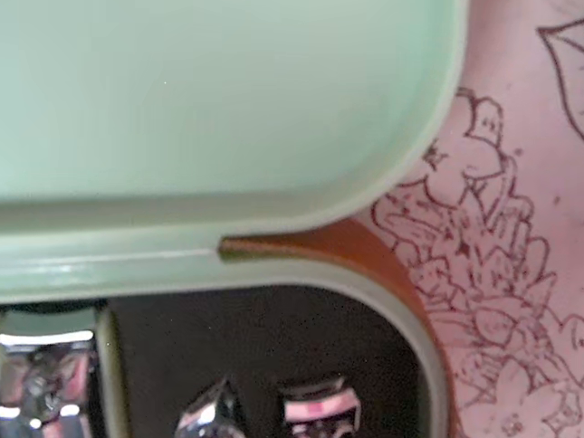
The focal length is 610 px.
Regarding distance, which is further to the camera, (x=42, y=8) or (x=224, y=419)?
(x=224, y=419)

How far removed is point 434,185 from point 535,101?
22 mm

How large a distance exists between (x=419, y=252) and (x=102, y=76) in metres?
0.06

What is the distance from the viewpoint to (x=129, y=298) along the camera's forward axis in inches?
3.77

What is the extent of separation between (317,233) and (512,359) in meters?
0.05

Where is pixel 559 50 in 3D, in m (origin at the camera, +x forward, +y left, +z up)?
(0.096, -0.044, 0.026)

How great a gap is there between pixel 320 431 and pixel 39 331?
4.6 cm

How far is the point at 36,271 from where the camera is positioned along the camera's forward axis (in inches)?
3.58

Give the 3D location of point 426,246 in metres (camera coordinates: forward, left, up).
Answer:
(0.109, -0.024, -0.004)

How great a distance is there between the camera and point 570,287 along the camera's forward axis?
113 millimetres

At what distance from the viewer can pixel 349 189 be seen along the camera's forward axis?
0.305 ft

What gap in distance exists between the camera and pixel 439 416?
0.335 feet

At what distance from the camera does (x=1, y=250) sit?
0.09 metres

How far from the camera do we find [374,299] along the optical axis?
0.09 m

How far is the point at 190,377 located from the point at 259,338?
12mm

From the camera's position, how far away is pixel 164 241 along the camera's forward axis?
0.296ft

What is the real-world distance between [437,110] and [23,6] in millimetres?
58

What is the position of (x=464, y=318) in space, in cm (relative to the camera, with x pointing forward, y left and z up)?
(11.4, -3.2, -1.6)

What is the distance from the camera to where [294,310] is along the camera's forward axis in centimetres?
9.9
